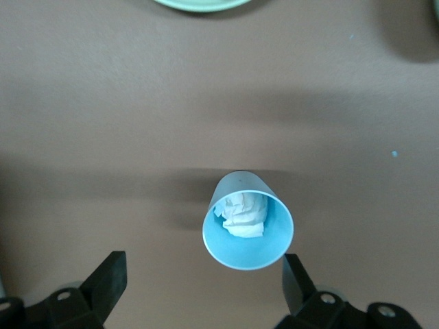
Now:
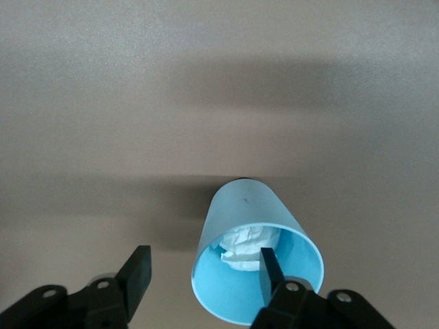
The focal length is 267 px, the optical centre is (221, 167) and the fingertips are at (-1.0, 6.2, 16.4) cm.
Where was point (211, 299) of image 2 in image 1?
[217, 252]
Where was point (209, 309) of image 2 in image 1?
[217, 258]
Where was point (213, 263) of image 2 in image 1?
[217, 229]
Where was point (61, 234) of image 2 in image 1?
[100, 216]
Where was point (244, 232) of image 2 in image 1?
[240, 206]
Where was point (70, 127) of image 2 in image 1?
[114, 132]
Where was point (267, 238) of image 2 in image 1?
[257, 211]
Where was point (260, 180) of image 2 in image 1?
[253, 172]
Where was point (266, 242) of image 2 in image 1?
[255, 214]
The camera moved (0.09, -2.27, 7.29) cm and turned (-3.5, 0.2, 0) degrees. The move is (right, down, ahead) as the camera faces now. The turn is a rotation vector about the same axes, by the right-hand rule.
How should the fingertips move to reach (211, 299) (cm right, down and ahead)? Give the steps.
Same point in image 1: (217, 252)
Lens distortion: small
Without the rotation = (217, 252) rotated by (3.5, -0.2, 0) degrees = (216, 234)
Shift in y = 234 − 299 = -65 px
Pixels from centre = 234 − 167 = 67 px
Depth = (focal length × move down − pixels from centre × move ahead) / shift = (267 × (-2.27) − 67 × 7.29) / (-65) = (-606.09 − 488.43) / (-65) = -1094.52 / (-65) = 16.8 cm
Right of the camera = (x − centre x) × depth / focal length = (211 − 221) × 16.8 / 267 = -0.6 cm
Down from the camera = (y − centre y) × depth / focal length = (299 − 167) × 16.8 / 267 = 8.3 cm
From the fingertips = (right, down, depth) − fingertips = (-0.6, 8.3, 16.8) − (-1.0, 6.2, 16.4) = (0.4, 2.1, 0.4) cm
Would the fingertips close on that exact spot? no
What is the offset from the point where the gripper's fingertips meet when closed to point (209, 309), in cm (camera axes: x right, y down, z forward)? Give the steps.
Same point in image 1: (217, 258)
Lens distortion: small
Without the rotation = (217, 258) rotated by (3.5, -0.2, 0) degrees = (216, 240)
Shift in y = 240 − 309 = -69 px
Pixels from centre = 240 − 167 = 73 px
Depth = (focal length × move down − pixels from centre × move ahead) / shift = (267 × (-2.27) − 73 × 7.29) / (-69) = (-606.09 − 532.17) / (-69) = -1138.26 / (-69) = 16.5 cm
Right of the camera = (x − centre x) × depth / focal length = (209 − 221) × 16.5 / 267 = -0.7 cm
Down from the camera = (y − centre y) × depth / focal length = (309 − 167) × 16.5 / 267 = 8.8 cm
From the fingertips = (right, down, depth) − fingertips = (-0.7, 8.8, 16.5) − (-1.0, 6.2, 16.4) = (0.3, 2.6, 0.1) cm
Would the fingertips close on that exact spot? no
